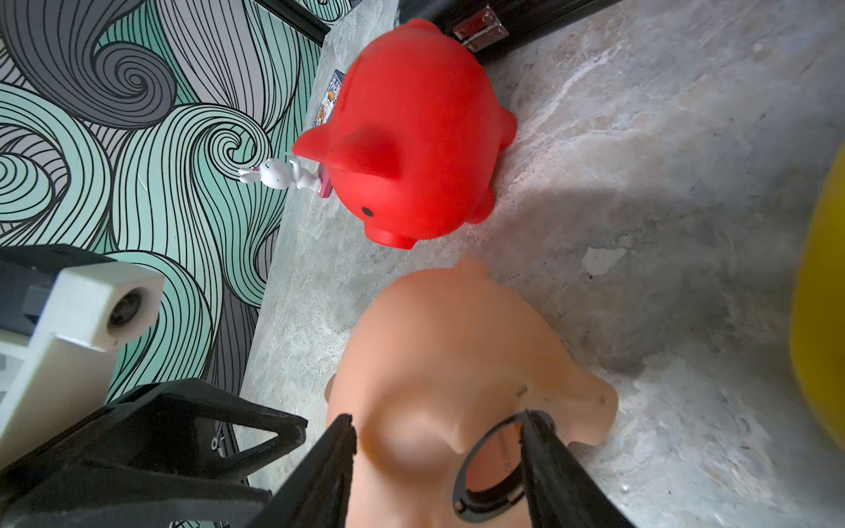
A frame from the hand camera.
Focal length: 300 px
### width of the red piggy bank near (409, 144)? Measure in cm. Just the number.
10.4

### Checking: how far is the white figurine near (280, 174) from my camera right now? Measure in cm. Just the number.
36.8

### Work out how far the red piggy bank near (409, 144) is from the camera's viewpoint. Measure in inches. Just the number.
6.0

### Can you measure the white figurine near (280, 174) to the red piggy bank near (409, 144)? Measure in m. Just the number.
0.281

